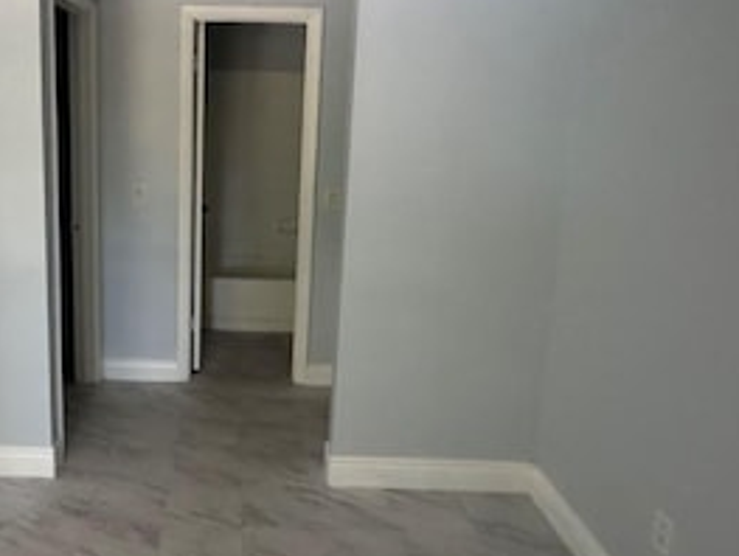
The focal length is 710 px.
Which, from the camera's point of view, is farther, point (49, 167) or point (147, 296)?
point (147, 296)

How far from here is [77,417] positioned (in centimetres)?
333

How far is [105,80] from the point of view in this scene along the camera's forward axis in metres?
3.42

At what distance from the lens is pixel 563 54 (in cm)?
274

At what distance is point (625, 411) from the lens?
2499 mm

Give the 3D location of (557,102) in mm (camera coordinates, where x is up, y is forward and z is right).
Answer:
(653, 2783, 638)

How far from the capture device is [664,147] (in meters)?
2.29

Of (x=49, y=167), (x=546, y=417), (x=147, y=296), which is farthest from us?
(x=147, y=296)

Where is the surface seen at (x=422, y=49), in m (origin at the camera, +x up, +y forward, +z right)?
(0.84, 2.65, 0.16)

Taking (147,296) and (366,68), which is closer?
(366,68)

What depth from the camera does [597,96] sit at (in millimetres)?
2649

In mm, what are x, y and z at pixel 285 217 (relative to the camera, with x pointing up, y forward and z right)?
(440, 5037, -656)

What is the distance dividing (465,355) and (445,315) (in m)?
0.18

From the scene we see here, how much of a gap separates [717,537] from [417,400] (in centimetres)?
116

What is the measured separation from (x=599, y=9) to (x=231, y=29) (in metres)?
2.68

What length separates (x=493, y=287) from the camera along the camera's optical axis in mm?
2925

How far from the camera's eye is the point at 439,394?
3.01m

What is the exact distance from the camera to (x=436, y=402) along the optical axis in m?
3.01

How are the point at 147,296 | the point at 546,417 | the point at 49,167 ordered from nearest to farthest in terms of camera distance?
the point at 49,167 < the point at 546,417 < the point at 147,296

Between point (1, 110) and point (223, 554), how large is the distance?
1791mm

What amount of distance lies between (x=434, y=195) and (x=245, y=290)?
2276 millimetres

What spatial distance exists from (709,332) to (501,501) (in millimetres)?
1279

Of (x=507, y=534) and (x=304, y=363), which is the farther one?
(x=304, y=363)
